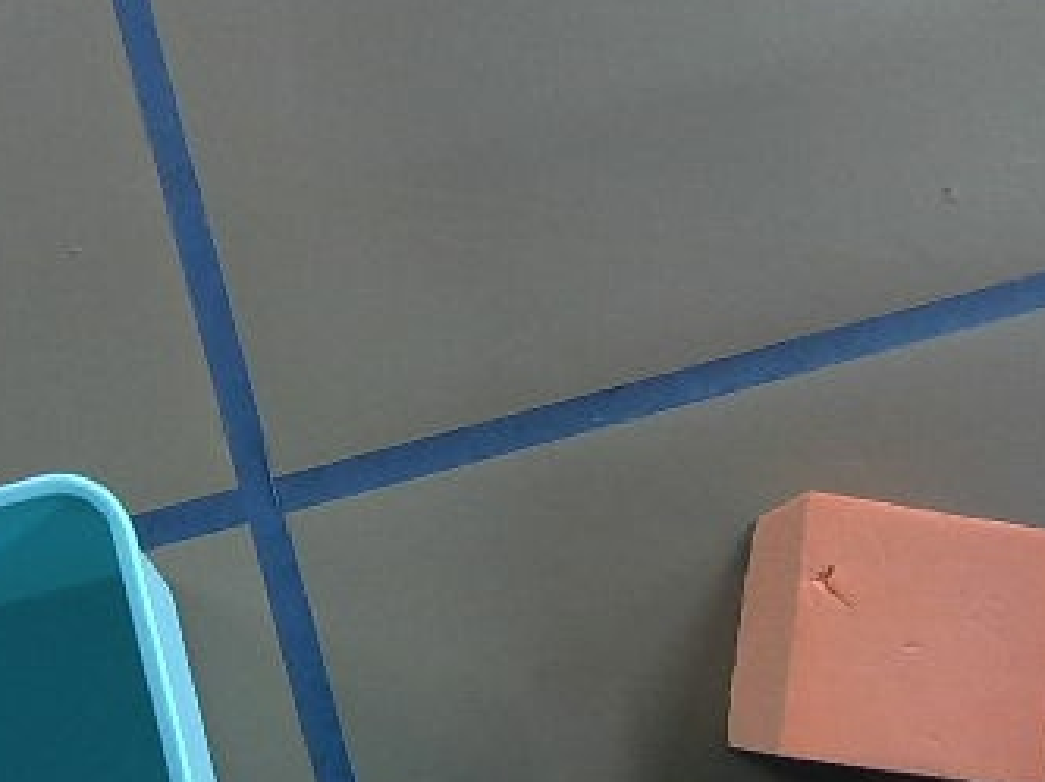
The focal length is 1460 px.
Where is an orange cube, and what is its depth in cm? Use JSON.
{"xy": [902, 639], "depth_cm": 33.4}
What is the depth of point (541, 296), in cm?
40.2
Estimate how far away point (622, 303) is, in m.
0.402
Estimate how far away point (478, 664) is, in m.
0.387
